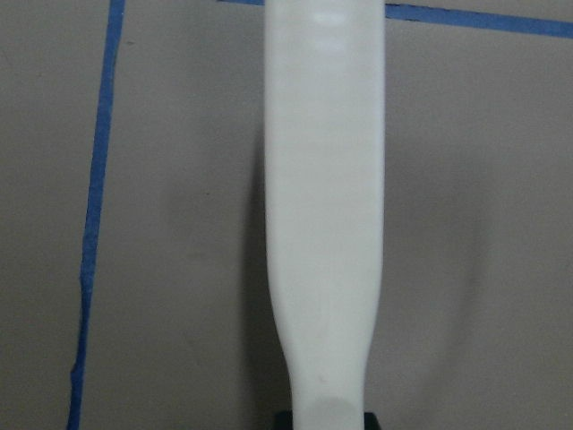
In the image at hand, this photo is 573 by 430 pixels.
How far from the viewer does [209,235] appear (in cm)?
27.7

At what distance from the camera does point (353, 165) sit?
11.5 centimetres

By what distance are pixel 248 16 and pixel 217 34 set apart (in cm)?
2.4

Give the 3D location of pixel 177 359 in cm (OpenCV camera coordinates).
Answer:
(-7.4, 9.8, 27.9)

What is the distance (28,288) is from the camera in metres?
0.28

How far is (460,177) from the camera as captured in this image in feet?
0.90

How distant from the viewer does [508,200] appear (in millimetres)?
273

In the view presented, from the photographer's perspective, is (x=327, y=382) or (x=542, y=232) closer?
(x=327, y=382)

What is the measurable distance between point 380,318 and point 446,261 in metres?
0.06

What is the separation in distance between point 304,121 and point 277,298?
0.05m

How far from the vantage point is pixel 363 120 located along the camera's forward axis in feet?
0.38

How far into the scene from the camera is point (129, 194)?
0.908 feet

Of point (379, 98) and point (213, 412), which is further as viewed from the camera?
point (213, 412)

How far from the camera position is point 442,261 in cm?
27.5

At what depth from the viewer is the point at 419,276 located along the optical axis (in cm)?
27.5

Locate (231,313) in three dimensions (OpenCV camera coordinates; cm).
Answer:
(-3.8, 6.7, 27.8)

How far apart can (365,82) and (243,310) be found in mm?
198

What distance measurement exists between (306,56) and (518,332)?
25.2cm

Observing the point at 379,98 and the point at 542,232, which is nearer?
the point at 379,98

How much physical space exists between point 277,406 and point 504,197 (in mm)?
205

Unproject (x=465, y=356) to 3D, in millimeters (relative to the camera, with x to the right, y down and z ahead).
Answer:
(118, 95, 276)
